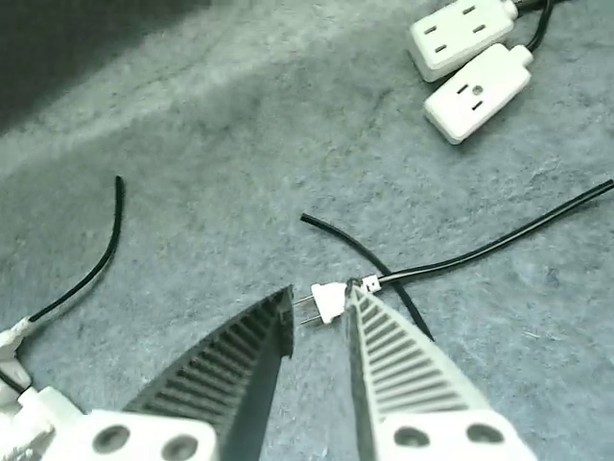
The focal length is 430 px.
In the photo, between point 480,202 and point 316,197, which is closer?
point 480,202

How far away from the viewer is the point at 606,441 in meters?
0.229

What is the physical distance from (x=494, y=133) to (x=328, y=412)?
190 millimetres

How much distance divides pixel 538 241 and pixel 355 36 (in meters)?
0.159

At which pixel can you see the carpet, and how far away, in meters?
(193, 126), 0.287 meters

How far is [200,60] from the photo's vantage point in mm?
286

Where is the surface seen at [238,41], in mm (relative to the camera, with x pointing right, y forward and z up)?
(-44, 280, 121)

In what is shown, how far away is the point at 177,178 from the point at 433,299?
0.181 meters

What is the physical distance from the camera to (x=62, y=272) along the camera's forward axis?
1.024ft

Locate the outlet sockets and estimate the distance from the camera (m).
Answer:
(477,91), 0.226 m

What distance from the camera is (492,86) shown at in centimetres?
22.4

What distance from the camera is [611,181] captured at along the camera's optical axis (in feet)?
0.724

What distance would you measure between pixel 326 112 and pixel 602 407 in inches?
8.81

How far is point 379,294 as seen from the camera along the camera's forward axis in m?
0.257

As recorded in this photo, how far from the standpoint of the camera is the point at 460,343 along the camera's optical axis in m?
0.246

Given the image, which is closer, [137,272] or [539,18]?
[539,18]

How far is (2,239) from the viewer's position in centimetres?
32.5

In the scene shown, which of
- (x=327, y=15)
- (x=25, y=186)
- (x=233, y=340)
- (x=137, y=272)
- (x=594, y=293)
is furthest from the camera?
(x=25, y=186)

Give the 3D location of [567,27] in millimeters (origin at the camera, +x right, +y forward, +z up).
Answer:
(141, 234, 109)
